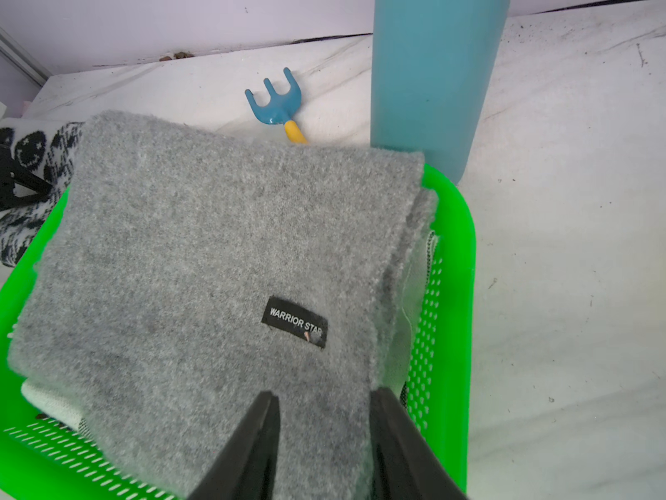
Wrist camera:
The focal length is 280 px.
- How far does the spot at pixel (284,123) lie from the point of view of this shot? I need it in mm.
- roughly 376 mm
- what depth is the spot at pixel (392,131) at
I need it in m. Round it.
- roughly 0.23 m
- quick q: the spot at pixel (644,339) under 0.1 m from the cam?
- no
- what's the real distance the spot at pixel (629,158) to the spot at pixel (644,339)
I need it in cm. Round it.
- roughly 17 cm
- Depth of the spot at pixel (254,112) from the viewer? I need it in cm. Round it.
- roughly 39 cm
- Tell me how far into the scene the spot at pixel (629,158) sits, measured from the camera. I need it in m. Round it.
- roughly 0.28 m
